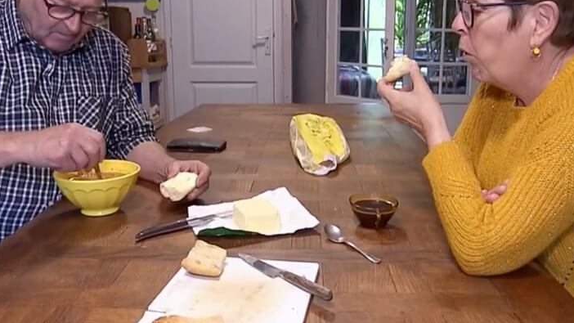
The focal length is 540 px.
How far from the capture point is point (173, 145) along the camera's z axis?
1.46m

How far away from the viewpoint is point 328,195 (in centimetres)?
110

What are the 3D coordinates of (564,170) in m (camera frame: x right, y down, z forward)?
(0.38, 0.01, 0.74)

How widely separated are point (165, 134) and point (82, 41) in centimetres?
42

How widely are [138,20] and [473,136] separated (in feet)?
10.8

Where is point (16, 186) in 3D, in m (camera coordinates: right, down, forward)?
(-0.57, 0.05, 1.15)

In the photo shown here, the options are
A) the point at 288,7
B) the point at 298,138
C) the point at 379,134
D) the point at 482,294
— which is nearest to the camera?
the point at 482,294

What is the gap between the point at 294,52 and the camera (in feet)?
14.6

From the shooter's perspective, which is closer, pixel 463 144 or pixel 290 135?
pixel 463 144

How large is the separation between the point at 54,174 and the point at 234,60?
3.20m

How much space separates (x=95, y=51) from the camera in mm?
1336

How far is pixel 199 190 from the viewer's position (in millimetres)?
1072

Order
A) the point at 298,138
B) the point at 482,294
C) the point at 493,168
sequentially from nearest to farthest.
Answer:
the point at 482,294 → the point at 493,168 → the point at 298,138

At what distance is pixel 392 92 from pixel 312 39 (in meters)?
3.48

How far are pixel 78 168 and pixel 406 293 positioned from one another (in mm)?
583

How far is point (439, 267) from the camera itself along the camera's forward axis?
0.79 m

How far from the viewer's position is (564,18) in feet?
2.93

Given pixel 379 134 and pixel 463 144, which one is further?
pixel 379 134

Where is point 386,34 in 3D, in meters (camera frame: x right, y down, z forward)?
(0.73, -0.93, 3.92)

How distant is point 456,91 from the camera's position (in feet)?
15.0

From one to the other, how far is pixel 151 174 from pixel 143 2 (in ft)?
10.4

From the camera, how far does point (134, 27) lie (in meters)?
4.01
